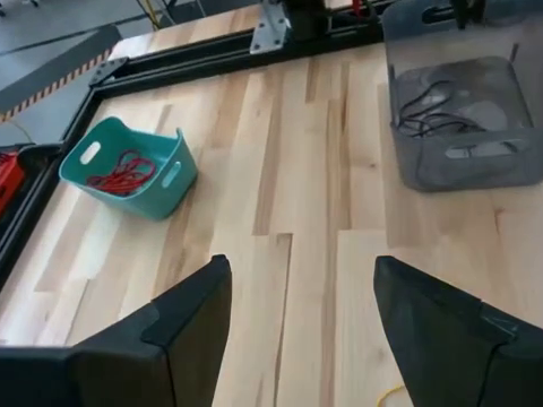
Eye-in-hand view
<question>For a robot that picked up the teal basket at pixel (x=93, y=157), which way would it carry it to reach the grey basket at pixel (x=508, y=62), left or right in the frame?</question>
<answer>right</answer>
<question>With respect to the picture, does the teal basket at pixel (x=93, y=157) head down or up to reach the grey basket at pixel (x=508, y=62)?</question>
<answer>up</answer>
